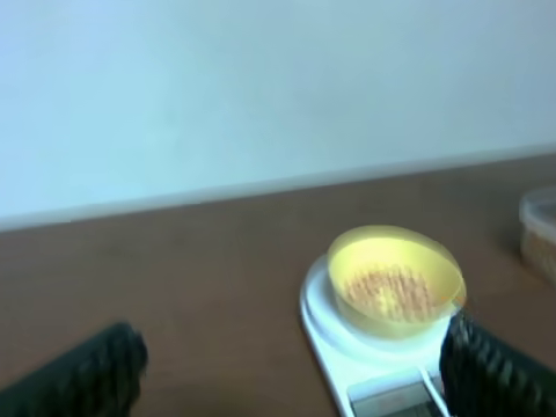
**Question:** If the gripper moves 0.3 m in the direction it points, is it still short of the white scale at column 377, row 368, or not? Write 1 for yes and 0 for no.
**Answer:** 0

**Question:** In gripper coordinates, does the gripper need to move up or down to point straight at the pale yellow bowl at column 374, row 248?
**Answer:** down

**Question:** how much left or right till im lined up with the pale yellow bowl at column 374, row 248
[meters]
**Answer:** right 0.081

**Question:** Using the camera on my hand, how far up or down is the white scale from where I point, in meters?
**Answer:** down 0.188

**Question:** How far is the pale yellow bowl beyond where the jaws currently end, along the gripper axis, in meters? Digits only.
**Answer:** 0.260

